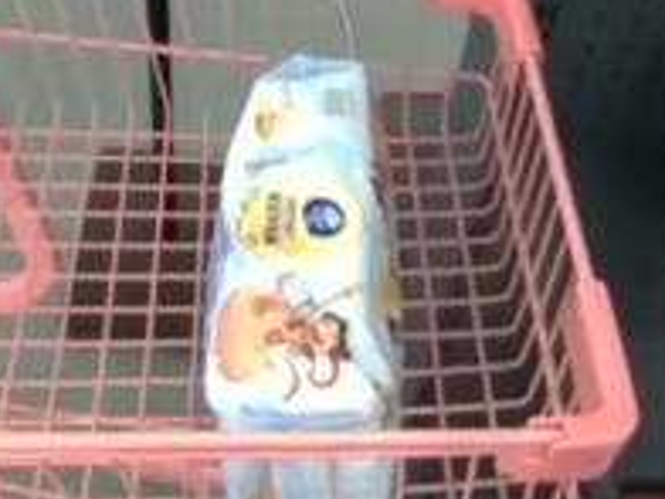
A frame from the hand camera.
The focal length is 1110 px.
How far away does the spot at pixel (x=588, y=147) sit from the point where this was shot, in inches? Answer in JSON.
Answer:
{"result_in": 32.1}
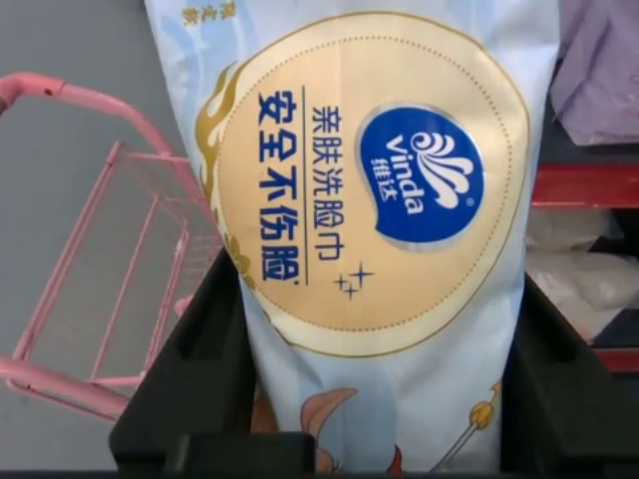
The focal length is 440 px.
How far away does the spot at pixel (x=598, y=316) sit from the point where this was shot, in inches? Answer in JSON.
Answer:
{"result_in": 24.7}
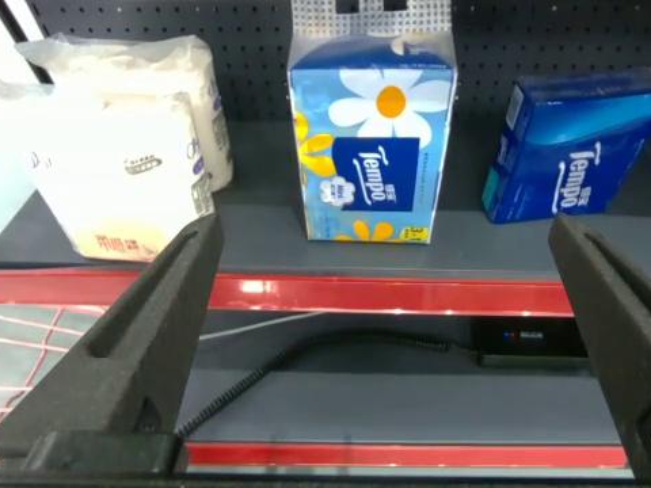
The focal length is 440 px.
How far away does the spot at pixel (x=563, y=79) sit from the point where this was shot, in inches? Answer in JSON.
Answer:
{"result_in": 16.4}
